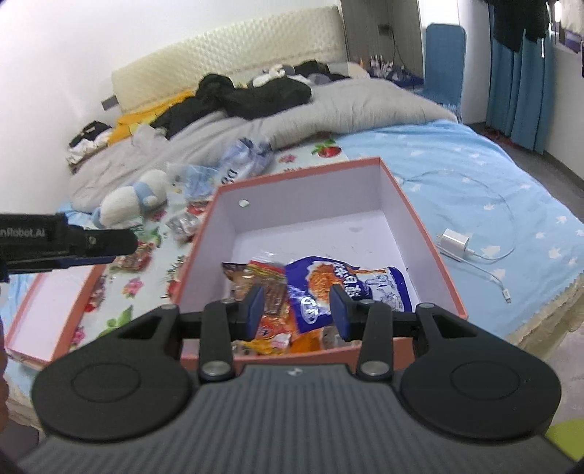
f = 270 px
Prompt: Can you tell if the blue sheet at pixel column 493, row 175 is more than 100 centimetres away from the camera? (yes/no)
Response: No.

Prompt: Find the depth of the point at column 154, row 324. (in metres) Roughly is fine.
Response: 0.08 metres.

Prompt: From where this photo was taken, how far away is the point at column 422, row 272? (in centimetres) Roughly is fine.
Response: 32 centimetres.

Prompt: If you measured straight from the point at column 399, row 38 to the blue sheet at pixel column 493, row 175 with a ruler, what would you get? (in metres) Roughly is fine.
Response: 1.66 metres.

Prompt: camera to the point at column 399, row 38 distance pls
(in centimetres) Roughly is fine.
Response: 155 centimetres.

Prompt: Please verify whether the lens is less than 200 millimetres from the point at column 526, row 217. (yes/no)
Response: No.

